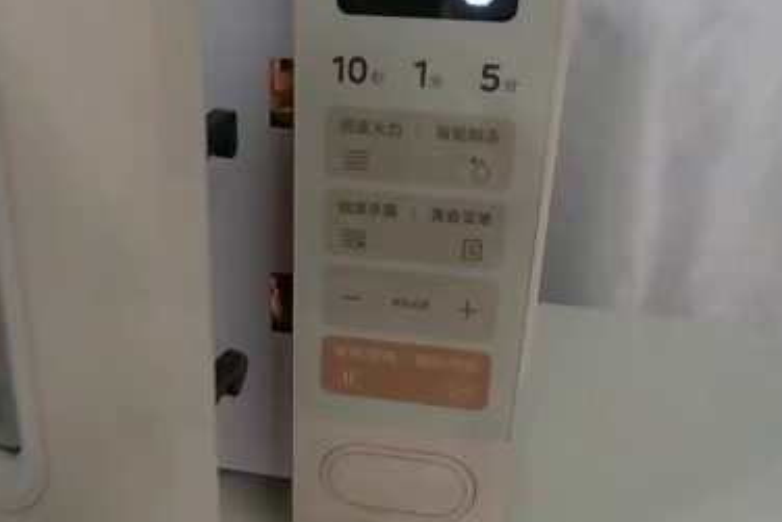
The estimate for the length of the orange key at (402,371) is 5.8 cm.
Taking depth into account, the control panel at (423,206) and the orange key at (402,371) are 6.0 cm apart.
The distance from the camera to the orange key at (402,371) comes out to 28.5 cm.
